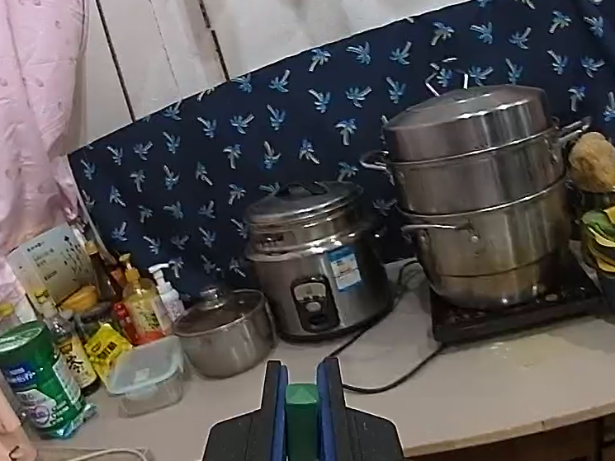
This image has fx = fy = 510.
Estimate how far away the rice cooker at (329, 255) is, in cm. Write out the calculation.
Physical size ≈ 22.2 cm
Edges: (256, 272), (374, 246)
Size in pixels = sqrt((374 - 256)^2 + (272 - 246)^2) = 121 px
Distance = focal length * physical size / size in pixels = 510 * 22.2 / 121 = 93.6 cm
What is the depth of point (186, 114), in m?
1.147
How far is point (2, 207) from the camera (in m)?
1.029
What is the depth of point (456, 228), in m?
0.738
